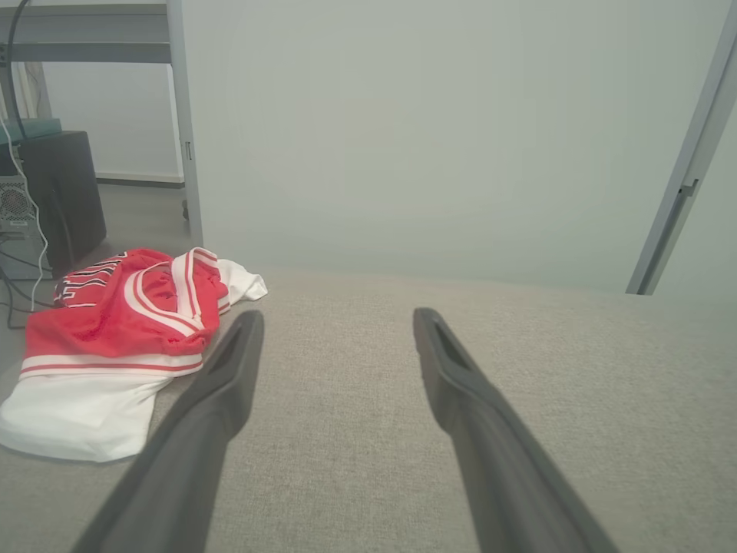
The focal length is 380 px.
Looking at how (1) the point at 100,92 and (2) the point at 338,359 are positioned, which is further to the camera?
(1) the point at 100,92

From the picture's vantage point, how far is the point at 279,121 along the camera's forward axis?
2.392 ft

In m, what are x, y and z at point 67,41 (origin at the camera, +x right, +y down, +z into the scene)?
(-0.602, -0.475, 0.713)

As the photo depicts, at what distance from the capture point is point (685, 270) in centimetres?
84.4

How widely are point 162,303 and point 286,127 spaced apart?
509 mm

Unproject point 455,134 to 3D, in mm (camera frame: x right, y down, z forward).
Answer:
(163, -268, 739)

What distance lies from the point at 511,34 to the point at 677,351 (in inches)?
22.56

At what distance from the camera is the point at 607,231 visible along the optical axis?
81.1cm

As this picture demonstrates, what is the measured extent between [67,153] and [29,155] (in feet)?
0.696

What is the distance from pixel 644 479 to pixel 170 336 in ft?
1.160

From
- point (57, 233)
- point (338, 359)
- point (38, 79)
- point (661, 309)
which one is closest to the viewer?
point (338, 359)

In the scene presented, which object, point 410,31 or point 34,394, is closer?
point 34,394

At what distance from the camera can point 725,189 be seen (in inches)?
30.43

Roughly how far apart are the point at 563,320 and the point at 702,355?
0.429 ft

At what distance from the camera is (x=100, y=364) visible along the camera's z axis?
0.268m

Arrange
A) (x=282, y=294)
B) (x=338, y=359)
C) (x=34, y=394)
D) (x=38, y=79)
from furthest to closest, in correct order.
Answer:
(x=38, y=79) > (x=282, y=294) > (x=338, y=359) > (x=34, y=394)

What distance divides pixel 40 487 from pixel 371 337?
26.6cm

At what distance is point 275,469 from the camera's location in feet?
0.749

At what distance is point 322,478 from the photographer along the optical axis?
22.7 cm

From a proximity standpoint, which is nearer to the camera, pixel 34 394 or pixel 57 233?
pixel 34 394

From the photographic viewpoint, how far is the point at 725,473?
0.251 m

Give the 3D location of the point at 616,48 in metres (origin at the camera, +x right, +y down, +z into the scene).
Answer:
(0.428, -0.395, 0.680)

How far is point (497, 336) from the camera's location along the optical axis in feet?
1.256
